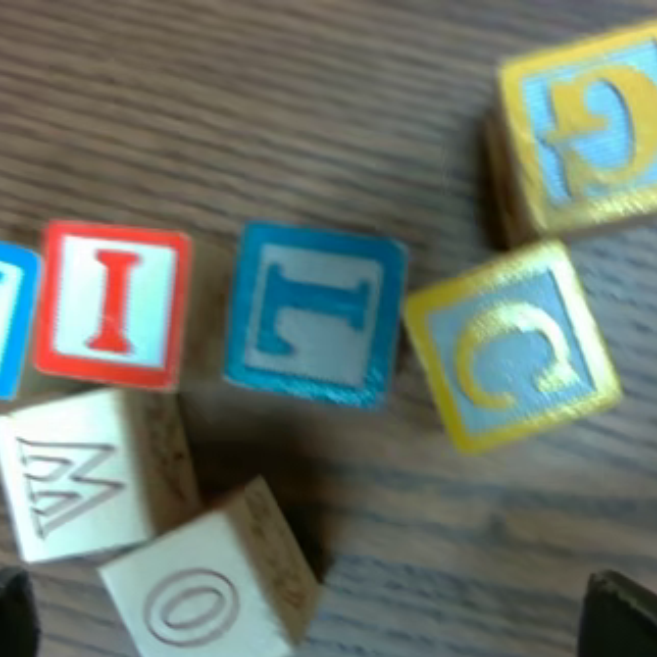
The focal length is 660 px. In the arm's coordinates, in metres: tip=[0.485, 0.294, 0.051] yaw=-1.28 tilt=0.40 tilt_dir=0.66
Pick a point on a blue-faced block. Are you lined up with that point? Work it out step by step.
Blue-faced block: pixel (321, 278)
Going straight down, the gripper lands at: (342, 506)
Gap right in the picture ~ -0.001 m
Gap up in the picture ~ 0.048 m
Picture right, in the arm's axes = (cos(yaw), sin(yaw)) = (cos(-1.28), sin(-1.28)) = (0.287, -0.958)
Picture up, in the arm's axes = (-sin(yaw), cos(yaw)) = (0.958, 0.287)
Move = gap right * picture right + gap up * picture up = -0.001 * (0.287, -0.958) + 0.048 * (0.958, 0.287) = (0.046, 0.015) m
Goal = tip + move = (0.485, 0.294) + (0.046, 0.015) = (0.531, 0.309) m
Length of the move = sqrt(0.046**2 + 0.015**2) = 0.048 m
Lined up (within 0.02 m)? 0.048 >= 0.02, so no
